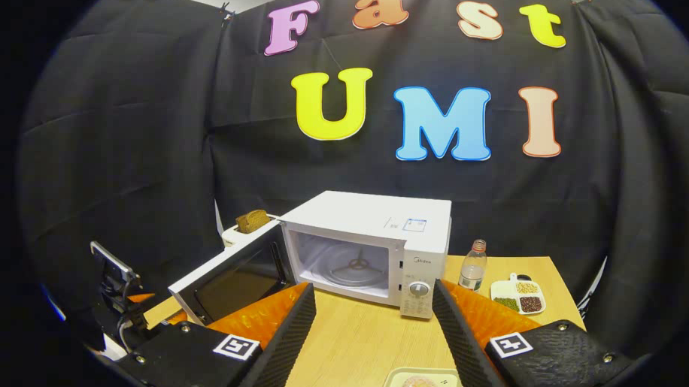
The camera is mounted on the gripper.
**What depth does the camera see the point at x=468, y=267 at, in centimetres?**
46.9

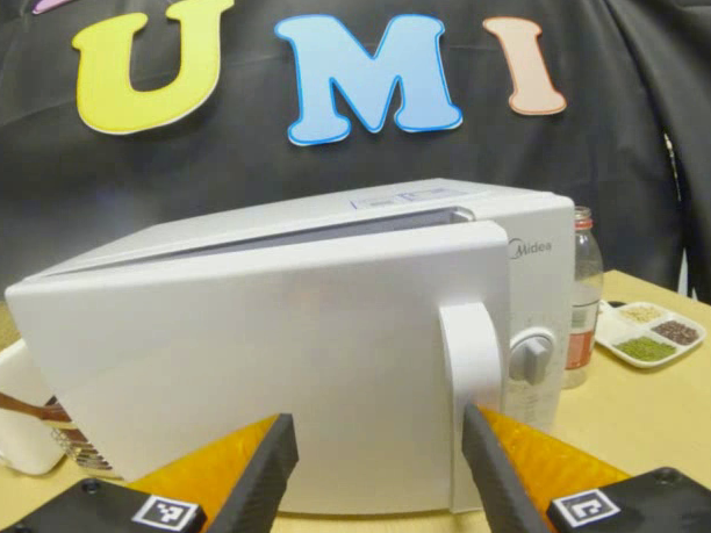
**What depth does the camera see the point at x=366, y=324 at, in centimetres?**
16.0

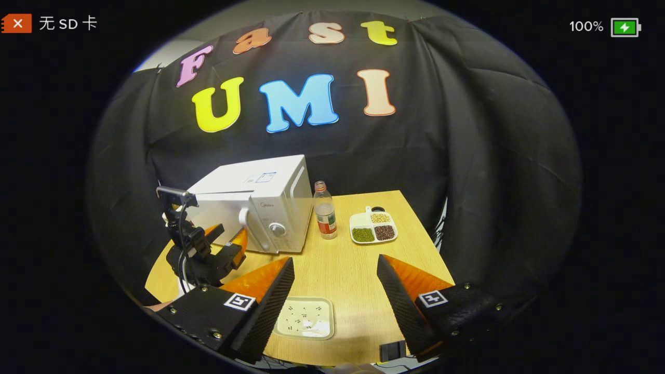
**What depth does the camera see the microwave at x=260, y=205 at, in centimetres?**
36.3

